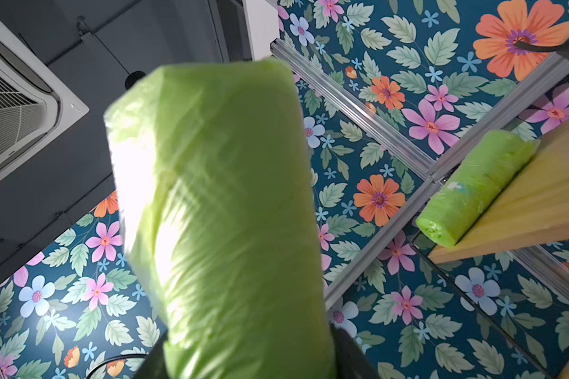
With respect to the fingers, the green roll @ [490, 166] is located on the right.
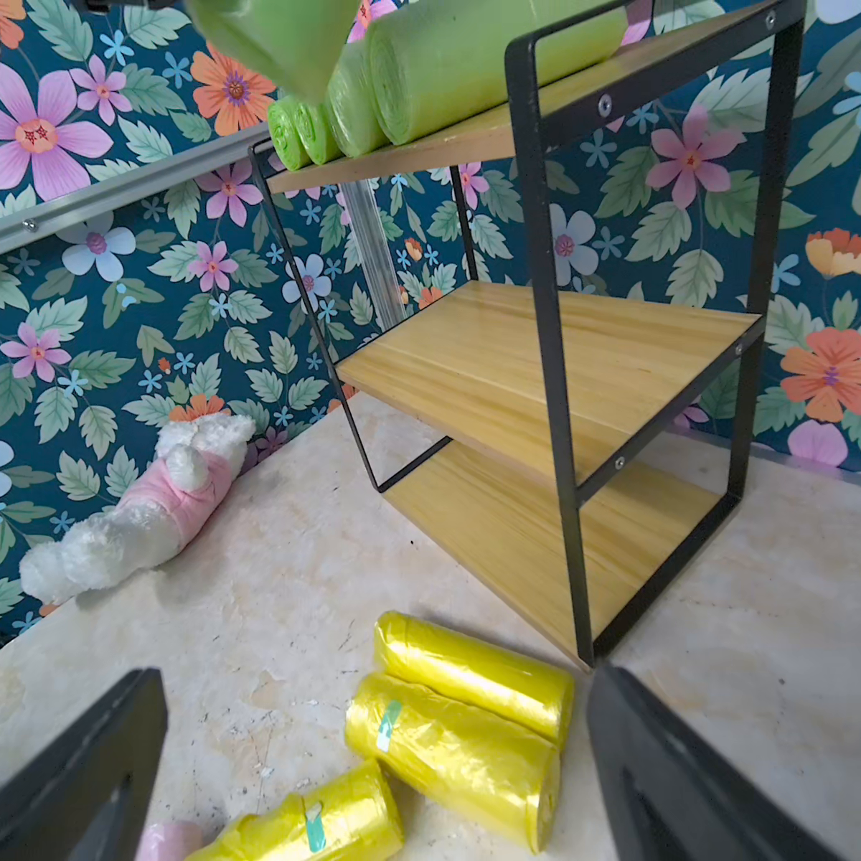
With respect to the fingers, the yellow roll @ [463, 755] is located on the right.
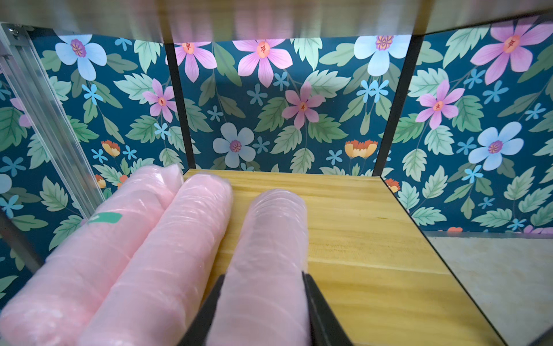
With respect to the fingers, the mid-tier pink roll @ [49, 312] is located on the left.
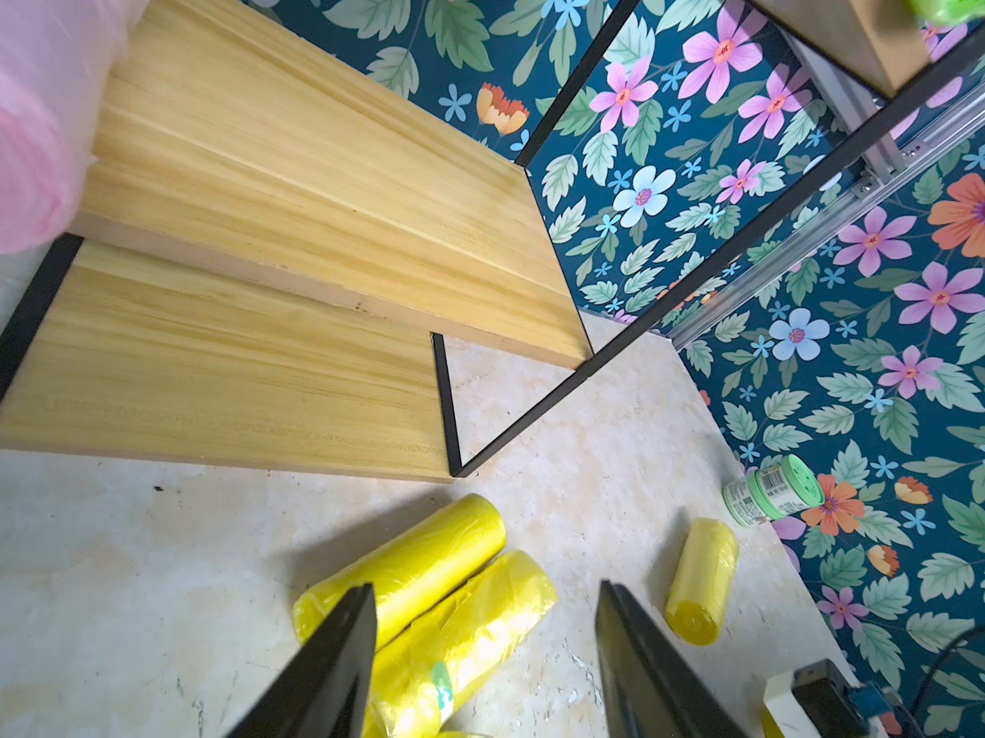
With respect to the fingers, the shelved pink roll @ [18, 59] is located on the left.
